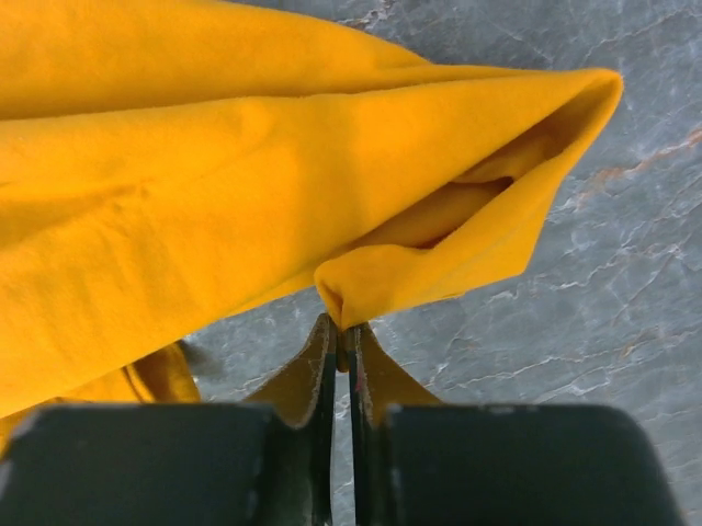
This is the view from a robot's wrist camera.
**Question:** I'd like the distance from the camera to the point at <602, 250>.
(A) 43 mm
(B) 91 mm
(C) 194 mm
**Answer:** (C)

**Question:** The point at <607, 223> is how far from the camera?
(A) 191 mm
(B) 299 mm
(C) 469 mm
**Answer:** (A)

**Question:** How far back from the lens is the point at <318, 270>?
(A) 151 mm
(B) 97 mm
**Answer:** (A)

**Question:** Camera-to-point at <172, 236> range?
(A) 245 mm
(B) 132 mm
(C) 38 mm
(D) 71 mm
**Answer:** (B)

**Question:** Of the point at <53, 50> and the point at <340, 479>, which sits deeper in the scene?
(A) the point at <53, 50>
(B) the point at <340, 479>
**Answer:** (B)

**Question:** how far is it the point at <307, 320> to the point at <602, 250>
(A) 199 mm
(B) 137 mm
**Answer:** (B)

